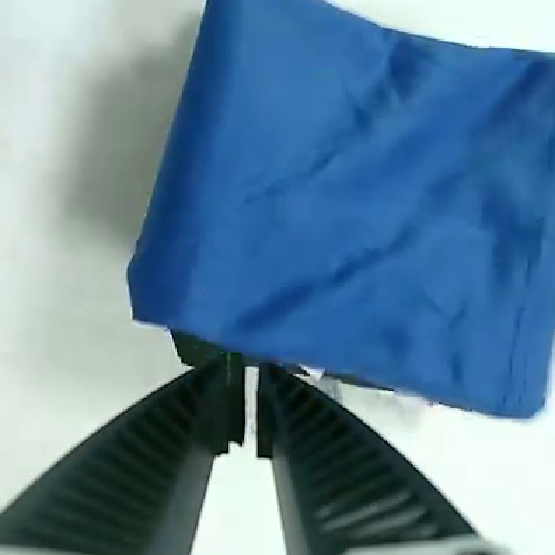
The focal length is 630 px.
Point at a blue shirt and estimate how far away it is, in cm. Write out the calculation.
Position in the image: (377, 229)
Edges: (326, 371), (422, 37)
Apparent size = √((422 - 326)² + (371 - 37)²) = 348 px
Physical size ≈ 14.6 cm
Distance = focal length · physical size / apparent size = 630 · 14.6 / 348 = 26.4 cm
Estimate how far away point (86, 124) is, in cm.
29.0
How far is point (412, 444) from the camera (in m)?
0.33
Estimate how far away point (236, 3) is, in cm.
24.5
